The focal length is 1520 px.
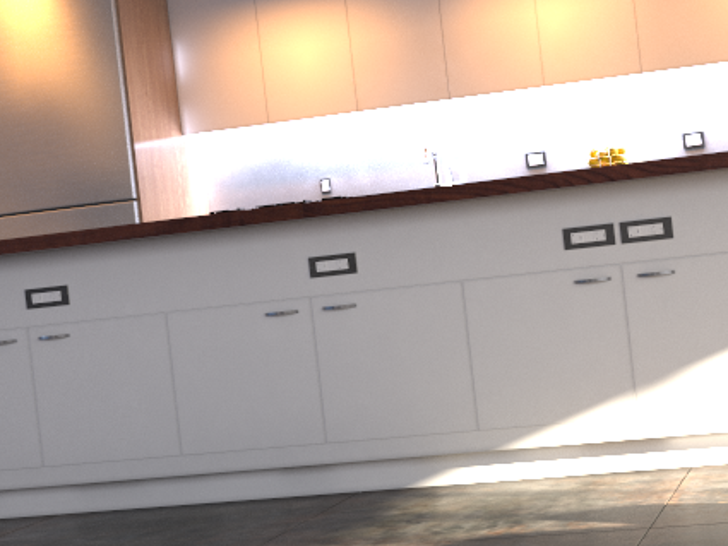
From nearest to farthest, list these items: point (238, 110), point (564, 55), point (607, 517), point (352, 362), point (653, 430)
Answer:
point (607, 517) → point (653, 430) → point (352, 362) → point (564, 55) → point (238, 110)

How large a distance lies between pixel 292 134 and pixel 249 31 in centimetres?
59

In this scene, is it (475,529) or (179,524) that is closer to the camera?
(475,529)

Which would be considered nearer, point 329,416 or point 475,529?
point 475,529

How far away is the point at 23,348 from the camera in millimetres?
5349

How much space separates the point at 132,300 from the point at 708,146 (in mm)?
3387

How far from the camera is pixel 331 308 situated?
16.3 feet

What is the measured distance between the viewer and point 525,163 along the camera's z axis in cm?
771

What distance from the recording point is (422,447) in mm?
4905

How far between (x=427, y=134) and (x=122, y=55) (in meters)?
1.57

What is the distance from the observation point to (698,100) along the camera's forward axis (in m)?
7.41

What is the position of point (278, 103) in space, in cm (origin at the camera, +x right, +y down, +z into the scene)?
(-43, -87, 787)

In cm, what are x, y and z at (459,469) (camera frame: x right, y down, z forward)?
(31, 64, 493)

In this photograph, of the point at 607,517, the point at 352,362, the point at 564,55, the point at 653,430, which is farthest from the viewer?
the point at 564,55

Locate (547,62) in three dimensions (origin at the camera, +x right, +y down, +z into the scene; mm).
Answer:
(900, -1037, 7413)

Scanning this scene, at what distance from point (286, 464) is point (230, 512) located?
0.26 meters

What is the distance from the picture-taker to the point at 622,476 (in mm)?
4655

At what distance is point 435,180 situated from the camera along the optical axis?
25.4 feet

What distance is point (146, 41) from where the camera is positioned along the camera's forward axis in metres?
7.78

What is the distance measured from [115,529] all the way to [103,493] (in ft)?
1.62

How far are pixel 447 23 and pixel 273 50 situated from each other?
0.94 meters

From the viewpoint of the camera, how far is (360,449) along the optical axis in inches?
196
